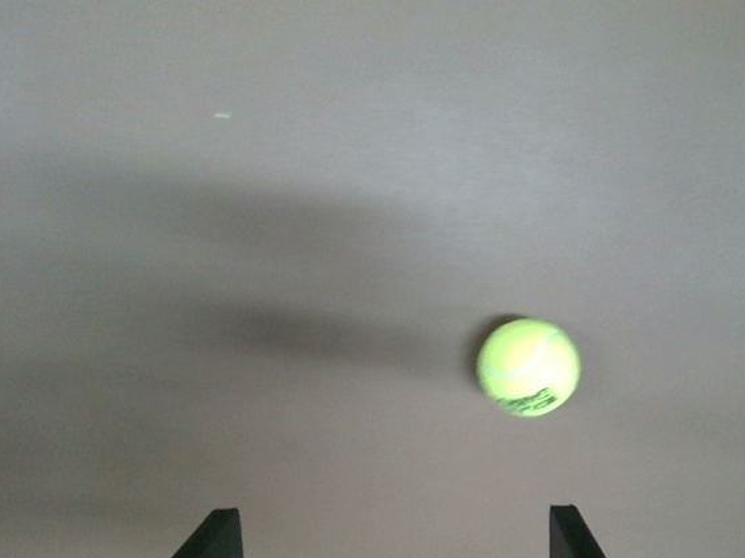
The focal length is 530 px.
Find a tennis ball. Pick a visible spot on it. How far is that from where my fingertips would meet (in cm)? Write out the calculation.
Where the fingertips would meet: at (395, 516), depth: about 16.4 cm
Tennis ball: at (527, 365), depth: about 35.4 cm
Ahead = object depth - fingertip depth = 35.4 - 16.4 = 19.0 cm
Right of the fingertips: about 7.7 cm
Down from the fingertips: about -3.3 cm
Distance = sqrt(ahead^2 + right^2 + down^2) = sqrt(19.0^2 + 7.7^2 + (-3.3)^2) = 20.8 cm
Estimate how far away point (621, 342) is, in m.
0.410
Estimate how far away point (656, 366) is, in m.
0.419
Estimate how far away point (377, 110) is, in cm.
34.7
